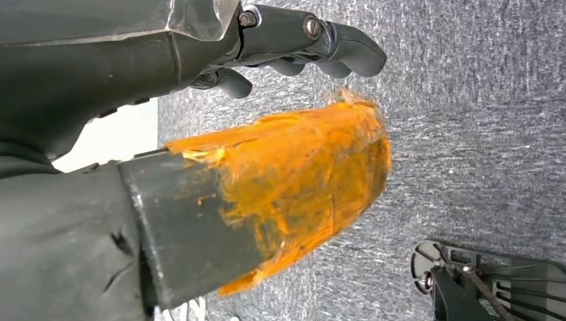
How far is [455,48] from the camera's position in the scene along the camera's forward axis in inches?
24.40

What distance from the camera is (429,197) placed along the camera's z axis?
0.651 m

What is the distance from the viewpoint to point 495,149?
567mm

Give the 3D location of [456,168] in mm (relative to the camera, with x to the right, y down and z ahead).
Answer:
(312, 15, 615)

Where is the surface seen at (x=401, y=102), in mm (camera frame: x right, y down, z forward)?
(241, -117, 698)

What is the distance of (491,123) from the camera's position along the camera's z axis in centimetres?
57.3

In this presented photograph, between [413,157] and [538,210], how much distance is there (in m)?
0.224

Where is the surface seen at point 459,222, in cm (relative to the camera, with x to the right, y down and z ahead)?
(31.6, 11.1, 60.9)

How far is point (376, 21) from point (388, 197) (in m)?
0.380

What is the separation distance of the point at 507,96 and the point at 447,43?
148 millimetres

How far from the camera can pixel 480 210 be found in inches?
22.99

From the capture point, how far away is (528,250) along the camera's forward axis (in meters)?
0.531

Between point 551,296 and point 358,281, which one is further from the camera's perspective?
point 358,281

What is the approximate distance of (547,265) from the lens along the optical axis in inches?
19.70

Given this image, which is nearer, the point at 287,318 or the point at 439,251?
the point at 439,251

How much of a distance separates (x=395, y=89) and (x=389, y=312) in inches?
18.23

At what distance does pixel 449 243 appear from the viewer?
2.030ft

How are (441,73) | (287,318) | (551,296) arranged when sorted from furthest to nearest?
(287,318) → (441,73) → (551,296)

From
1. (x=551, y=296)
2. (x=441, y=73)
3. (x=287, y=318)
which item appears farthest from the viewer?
(x=287, y=318)

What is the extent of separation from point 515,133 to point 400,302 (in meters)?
0.391

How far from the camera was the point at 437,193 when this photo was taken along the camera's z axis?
641mm

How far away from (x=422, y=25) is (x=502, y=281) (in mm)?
479
